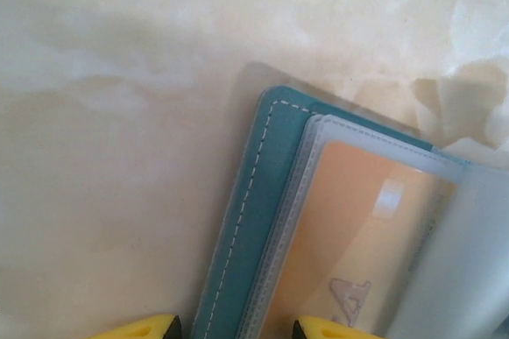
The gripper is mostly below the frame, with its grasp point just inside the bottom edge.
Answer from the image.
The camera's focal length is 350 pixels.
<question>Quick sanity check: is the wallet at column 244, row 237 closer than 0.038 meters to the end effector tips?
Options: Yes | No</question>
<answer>Yes</answer>
